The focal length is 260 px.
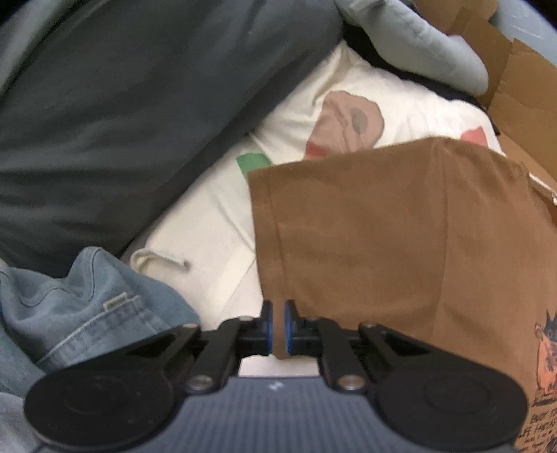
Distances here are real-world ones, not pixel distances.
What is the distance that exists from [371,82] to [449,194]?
0.171 metres

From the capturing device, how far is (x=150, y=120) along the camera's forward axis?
0.180 metres

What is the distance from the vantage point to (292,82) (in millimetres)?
245

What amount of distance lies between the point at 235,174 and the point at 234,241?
0.077m

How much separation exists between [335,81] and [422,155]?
0.137 metres

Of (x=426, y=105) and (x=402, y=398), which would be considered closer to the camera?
(x=402, y=398)

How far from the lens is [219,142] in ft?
0.812

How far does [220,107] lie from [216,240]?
126 mm

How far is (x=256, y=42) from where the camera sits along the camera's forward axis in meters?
0.188

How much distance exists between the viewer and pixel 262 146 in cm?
26.7

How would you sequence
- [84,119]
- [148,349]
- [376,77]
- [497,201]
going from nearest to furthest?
[148,349]
[84,119]
[497,201]
[376,77]

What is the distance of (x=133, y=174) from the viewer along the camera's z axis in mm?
192

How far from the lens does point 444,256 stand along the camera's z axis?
0.183 meters

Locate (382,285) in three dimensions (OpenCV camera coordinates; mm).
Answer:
(79, 31, 180)

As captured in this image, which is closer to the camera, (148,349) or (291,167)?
(148,349)

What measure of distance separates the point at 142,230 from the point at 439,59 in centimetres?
40.6

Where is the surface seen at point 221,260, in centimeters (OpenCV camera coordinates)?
(-4.7, 1.3, 21.9)

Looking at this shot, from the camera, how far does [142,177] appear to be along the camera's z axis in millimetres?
200

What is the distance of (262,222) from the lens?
223mm

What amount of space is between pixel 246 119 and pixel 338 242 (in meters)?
0.159

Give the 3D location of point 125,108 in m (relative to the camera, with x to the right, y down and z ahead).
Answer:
(-0.120, -0.108, 0.159)

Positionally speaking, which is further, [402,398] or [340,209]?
[340,209]

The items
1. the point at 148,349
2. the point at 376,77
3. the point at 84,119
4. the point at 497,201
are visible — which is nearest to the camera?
the point at 148,349
